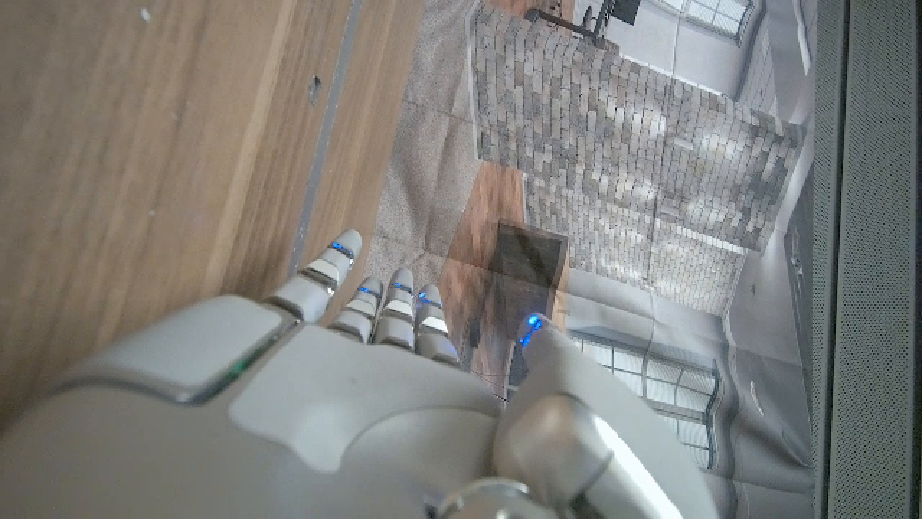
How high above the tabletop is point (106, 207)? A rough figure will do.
0 cm
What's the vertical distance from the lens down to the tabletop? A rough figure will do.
9 cm
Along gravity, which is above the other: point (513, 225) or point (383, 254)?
point (513, 225)
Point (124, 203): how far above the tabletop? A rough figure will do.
0 cm
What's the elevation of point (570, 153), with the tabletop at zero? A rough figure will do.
30 cm
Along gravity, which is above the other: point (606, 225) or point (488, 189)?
point (606, 225)
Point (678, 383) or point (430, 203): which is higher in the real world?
point (678, 383)
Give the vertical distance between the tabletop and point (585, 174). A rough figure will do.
33 cm
